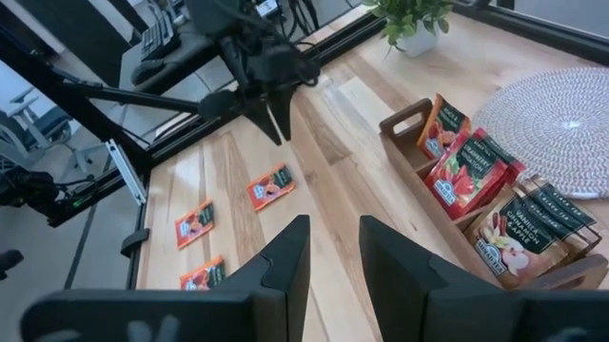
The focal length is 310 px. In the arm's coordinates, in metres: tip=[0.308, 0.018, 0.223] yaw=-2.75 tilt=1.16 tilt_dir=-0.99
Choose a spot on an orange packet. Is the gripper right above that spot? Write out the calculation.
Orange packet: pixel (273, 184)
Spot straight below the gripper: below the image
Error right in the image: about -0.169 m
Error up in the image: about 0.268 m
Image right, in the arm's axes = (cos(yaw), sin(yaw)) = (cos(-2.75), sin(-2.75)) = (-0.924, -0.382)
Image up, in the arm's axes = (-sin(yaw), cos(yaw)) = (0.382, -0.924)
Move = error right * image right + error up * image up = -0.169 * (-0.924, -0.382) + 0.268 * (0.382, -0.924) = (0.259, -0.183) m
Target = tip + move = (0.308, 0.018) + (0.259, -0.183) = (0.567, -0.165) m
Length of the move = sqrt(0.259^2 + (-0.183)^2) = 0.317 m
Lined up (within 0.02 m)? 0.317 >= 0.02, so no
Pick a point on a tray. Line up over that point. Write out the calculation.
Tray: pixel (580, 275)
Spot straight below the gripper: below the image
Error right in the image: about 0.125 m
Error up in the image: about 0.037 m
Image right, in the arm's axes = (cos(yaw), sin(yaw)) = (cos(-2.75), sin(-2.75)) = (-0.924, -0.382)
Image up, in the arm's axes = (-sin(yaw), cos(yaw)) = (0.382, -0.924)
Move = error right * image right + error up * image up = 0.125 * (-0.924, -0.382) + 0.037 * (0.382, -0.924) = (-0.101, -0.082) m
Target = tip + move = (0.308, 0.018) + (-0.101, -0.082) = (0.207, -0.064) m
Length of the move = sqrt((-0.101)^2 + (-0.082)^2) = 0.130 m
Lined up already (within 0.02 m)? 0.130 >= 0.02, so no
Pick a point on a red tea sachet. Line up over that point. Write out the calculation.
Red tea sachet: pixel (468, 171)
Spot straight below the gripper: below the image
Error right in the image: about 0.086 m
Error up in the image: about 0.146 m
Image right, in the arm's axes = (cos(yaw), sin(yaw)) = (cos(-2.75), sin(-2.75)) = (-0.924, -0.382)
Image up, in the arm's axes = (-sin(yaw), cos(yaw)) = (0.382, -0.924)
Move = error right * image right + error up * image up = 0.086 * (-0.924, -0.382) + 0.146 * (0.382, -0.924) = (-0.024, -0.168) m
Target = tip + move = (0.308, 0.018) + (-0.024, -0.168) = (0.284, -0.150) m
Length of the move = sqrt((-0.024)^2 + (-0.168)^2) = 0.170 m
Lined up already (within 0.02 m)? 0.170 >= 0.02, so no
